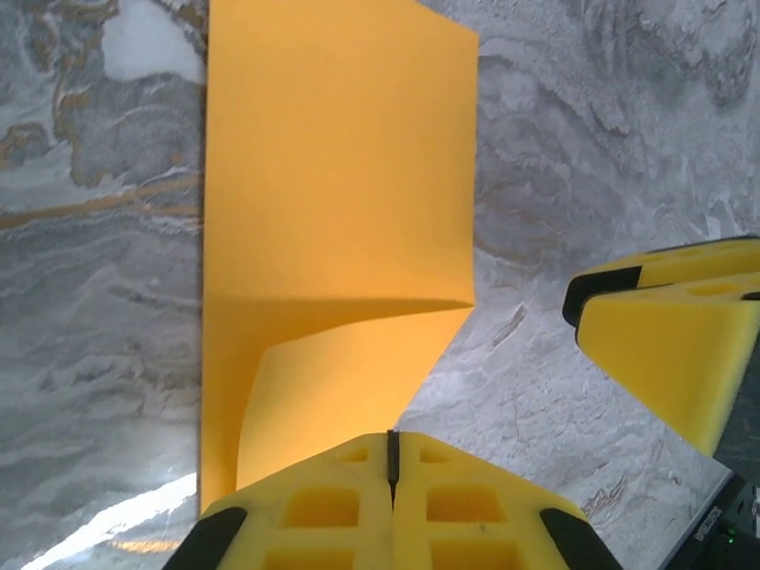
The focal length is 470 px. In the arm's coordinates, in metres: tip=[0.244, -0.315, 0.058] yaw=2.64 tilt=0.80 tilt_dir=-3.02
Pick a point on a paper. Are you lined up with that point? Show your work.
Paper: at (339, 179)
Where the gripper would land if lowered straight down: (291, 413)
Gap right in the image ≈ 0.014 m
Gap up in the image ≈ 0.065 m
Image right, in the arm's axes = (cos(yaw), sin(yaw)) = (cos(2.64), sin(2.64)) = (-0.877, 0.481)
Image up, in the arm's axes = (-sin(yaw), cos(yaw)) = (-0.481, -0.877)
Move = gap right × image right + gap up × image up = 0.014 × (-0.877, 0.481) + 0.065 × (-0.481, -0.877) = (-0.044, -0.050) m
Goal = tip + move = (0.244, -0.315) + (-0.044, -0.050) = (0.200, -0.365) m
Length of the move = √((-0.044)² + (-0.050)²) = 0.067 m
Lined up (within 0.02 m)? 0.067 ≥ 0.02, so no
